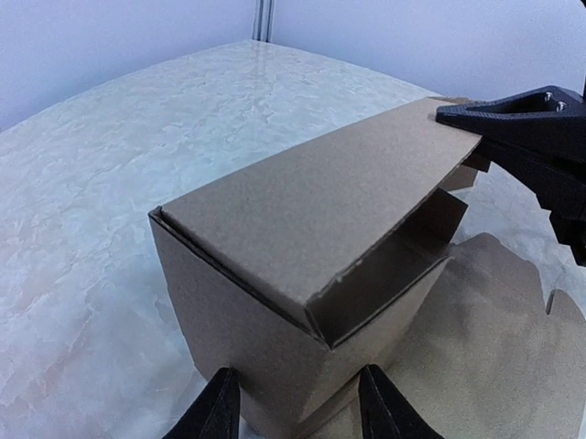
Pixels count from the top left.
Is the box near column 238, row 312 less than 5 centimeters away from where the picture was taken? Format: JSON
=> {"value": false}
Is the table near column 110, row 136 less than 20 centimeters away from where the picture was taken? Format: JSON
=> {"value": false}
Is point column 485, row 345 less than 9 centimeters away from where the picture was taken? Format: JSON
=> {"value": false}
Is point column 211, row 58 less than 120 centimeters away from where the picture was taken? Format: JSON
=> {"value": true}
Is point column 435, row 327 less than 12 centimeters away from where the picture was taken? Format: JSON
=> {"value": false}
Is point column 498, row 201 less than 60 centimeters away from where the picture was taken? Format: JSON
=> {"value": true}
